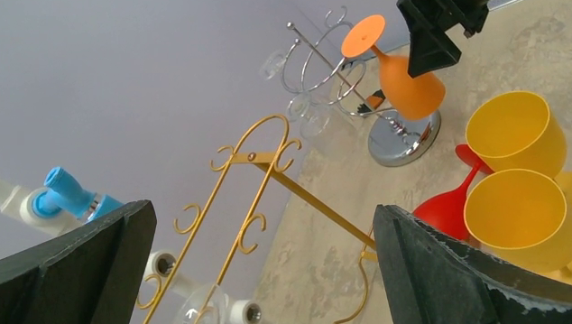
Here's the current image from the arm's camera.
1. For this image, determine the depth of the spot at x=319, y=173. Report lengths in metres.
0.867 m, roughly.
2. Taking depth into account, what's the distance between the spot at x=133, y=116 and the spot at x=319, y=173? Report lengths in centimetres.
They're about 40.4 cm apart.
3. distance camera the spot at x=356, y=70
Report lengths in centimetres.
Close to 99.0 cm.
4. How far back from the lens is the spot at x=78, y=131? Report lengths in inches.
About 25.4 in.
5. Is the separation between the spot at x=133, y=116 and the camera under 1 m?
Yes.
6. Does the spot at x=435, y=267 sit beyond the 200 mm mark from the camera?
No.
